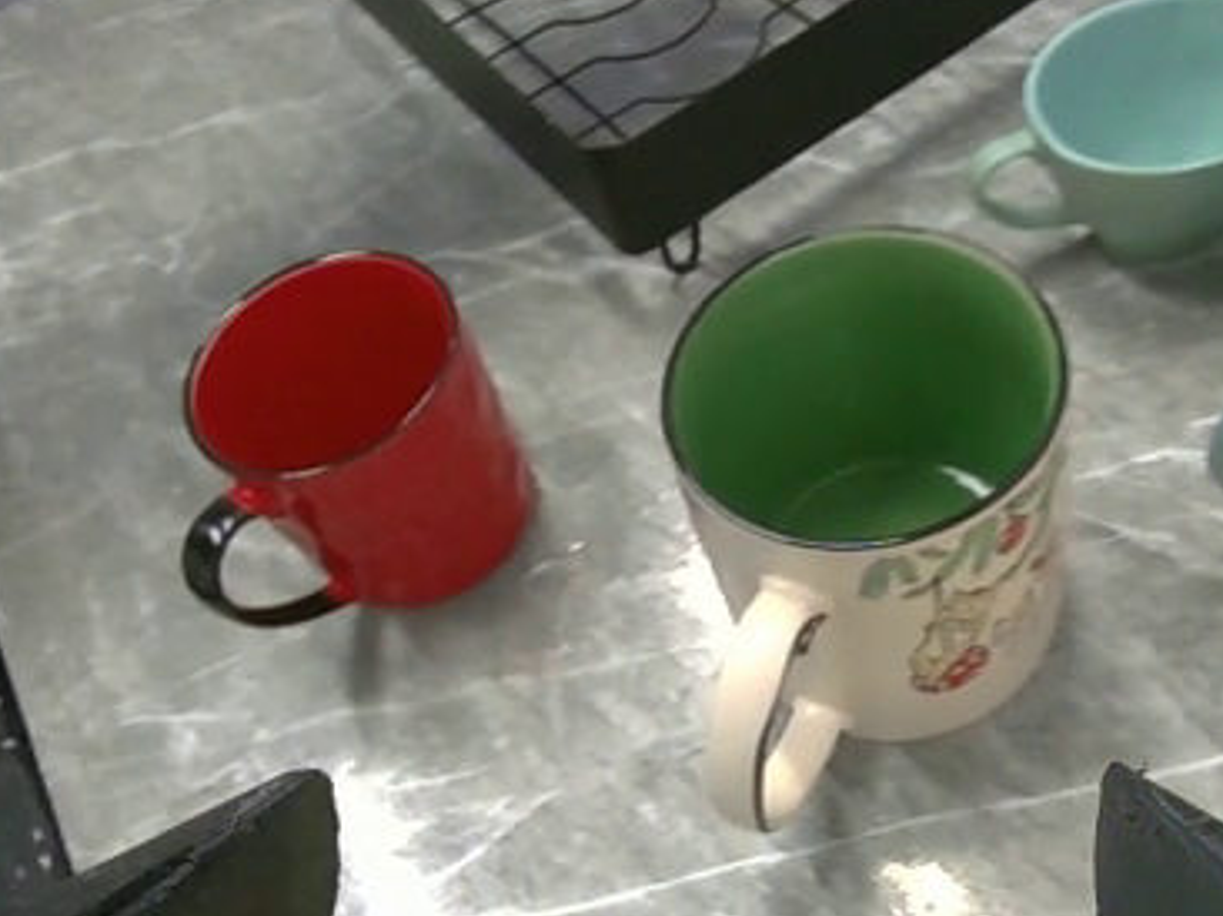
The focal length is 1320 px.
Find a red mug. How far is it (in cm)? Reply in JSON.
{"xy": [339, 389], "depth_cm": 44.5}
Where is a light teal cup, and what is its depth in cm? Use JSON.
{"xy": [1171, 105], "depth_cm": 46.2}
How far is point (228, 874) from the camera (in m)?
0.12
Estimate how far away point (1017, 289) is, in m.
0.33
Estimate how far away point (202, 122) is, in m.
0.61
